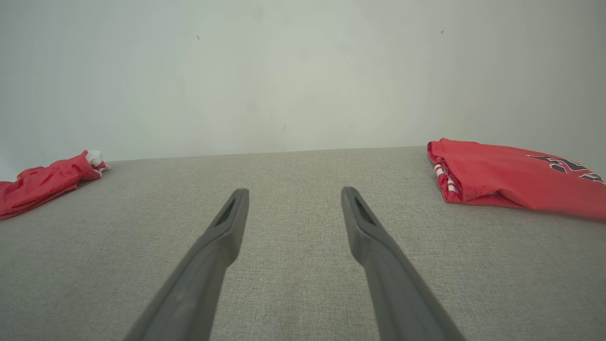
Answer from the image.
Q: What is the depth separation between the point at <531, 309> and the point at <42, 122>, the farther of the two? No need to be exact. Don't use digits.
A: fifty-six centimetres
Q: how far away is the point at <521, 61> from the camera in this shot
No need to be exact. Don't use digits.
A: fifty-one centimetres
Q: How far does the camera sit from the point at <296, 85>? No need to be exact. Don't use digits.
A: sixty centimetres
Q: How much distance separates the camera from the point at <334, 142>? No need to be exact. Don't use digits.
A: sixty-six centimetres
